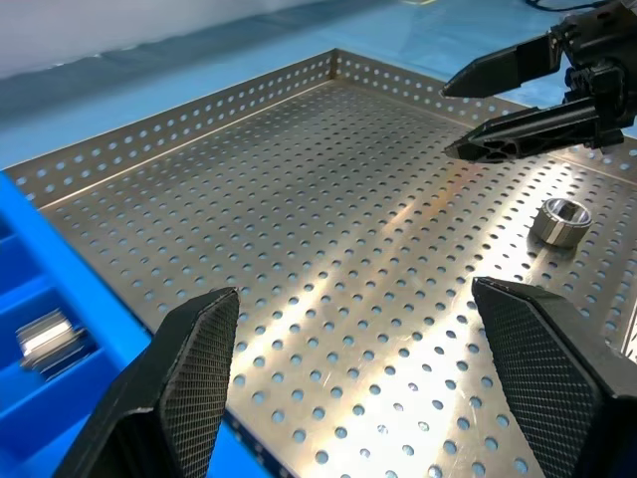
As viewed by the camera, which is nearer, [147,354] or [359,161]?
[147,354]

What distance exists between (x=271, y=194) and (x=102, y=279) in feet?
0.450

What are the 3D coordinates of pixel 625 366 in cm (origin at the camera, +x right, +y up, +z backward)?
(5.0, -2.0, -6.2)

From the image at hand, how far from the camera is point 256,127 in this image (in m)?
0.400

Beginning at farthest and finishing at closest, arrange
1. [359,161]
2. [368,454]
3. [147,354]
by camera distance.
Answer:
1. [359,161]
2. [368,454]
3. [147,354]

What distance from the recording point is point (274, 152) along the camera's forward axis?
36.6cm

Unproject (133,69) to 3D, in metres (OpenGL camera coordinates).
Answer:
(-0.246, 0.229, -0.516)

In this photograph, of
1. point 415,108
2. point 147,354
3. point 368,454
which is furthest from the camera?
point 415,108

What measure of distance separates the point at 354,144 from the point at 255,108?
122 millimetres

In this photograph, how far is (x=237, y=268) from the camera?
0.852 ft

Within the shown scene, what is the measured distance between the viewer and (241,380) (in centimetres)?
20.4

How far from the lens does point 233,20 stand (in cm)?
67.9

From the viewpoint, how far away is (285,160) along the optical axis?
1.170ft

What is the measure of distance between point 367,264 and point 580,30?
0.188 m

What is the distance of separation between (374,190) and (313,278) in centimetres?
11.0

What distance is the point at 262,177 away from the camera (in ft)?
1.100

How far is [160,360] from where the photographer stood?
68 mm

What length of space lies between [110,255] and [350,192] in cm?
18.7

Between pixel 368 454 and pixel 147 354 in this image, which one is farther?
pixel 368 454

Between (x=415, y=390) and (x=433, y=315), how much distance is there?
51mm

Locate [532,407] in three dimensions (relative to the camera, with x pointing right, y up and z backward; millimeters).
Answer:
(43, -33, -77)

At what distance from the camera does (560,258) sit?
281mm
